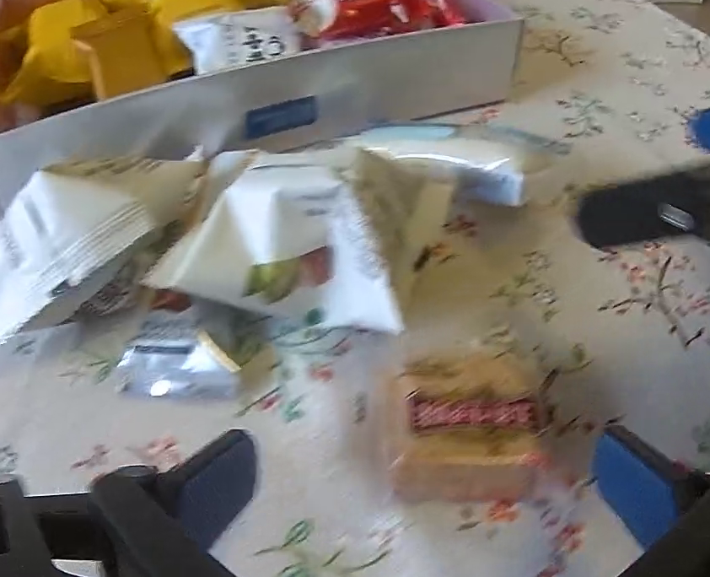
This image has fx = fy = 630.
Find the real distance, not the image one, between the spot at pixel (682, 106) and the spot at pixel (18, 101). Report lengths in centimeters. Roughly is fine. Don't use digits.
Thirty-seven centimetres.
Under 9 centimetres from the camera, the spot at pixel (364, 543)?
No.
Is it the spot at pixel (260, 302) or the spot at pixel (565, 297) that's closer to the camera?
The spot at pixel (260, 302).
I want to know how far the spot at pixel (18, 101) is from the camera. Report lengths in centimeters. Roughly is fine. Don't use digits.
Twenty-eight centimetres.
Checking: how far is the spot at pixel (694, 396) from my camera right now in centimeters? Roughly is fine. Don't use digits.
Nineteen centimetres.
Tell me the distance from the viewpoint to the spot at pixel (228, 295). Report lengths in centimeters. Roughly is fine. Don't use digits.
Eighteen centimetres.
